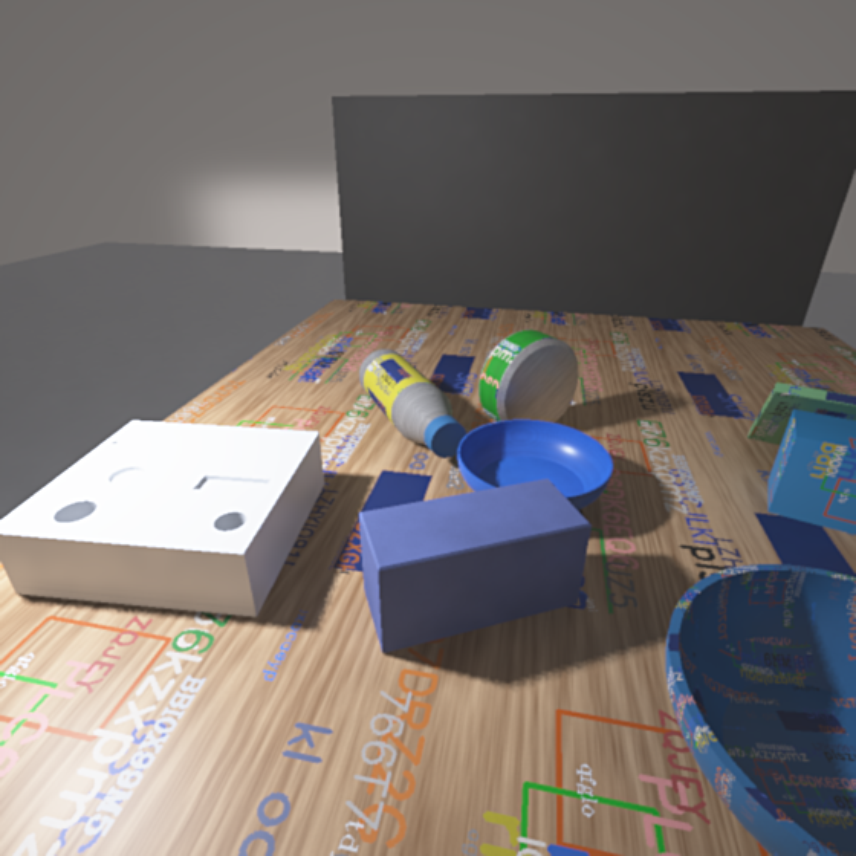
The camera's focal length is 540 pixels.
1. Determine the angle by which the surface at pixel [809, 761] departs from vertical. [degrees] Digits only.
90
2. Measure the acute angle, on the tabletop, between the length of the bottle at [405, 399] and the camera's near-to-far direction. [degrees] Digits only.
24
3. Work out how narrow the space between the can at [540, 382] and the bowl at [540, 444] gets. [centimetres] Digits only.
1.5
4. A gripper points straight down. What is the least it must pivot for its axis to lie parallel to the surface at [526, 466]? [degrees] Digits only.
90
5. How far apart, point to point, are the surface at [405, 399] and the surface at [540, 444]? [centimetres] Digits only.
11.1
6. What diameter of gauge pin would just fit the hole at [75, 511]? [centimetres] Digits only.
2.1
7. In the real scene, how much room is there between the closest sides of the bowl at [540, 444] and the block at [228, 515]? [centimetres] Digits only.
9.7
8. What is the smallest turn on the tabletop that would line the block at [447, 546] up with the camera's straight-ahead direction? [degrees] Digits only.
72
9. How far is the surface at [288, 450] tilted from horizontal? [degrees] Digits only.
0
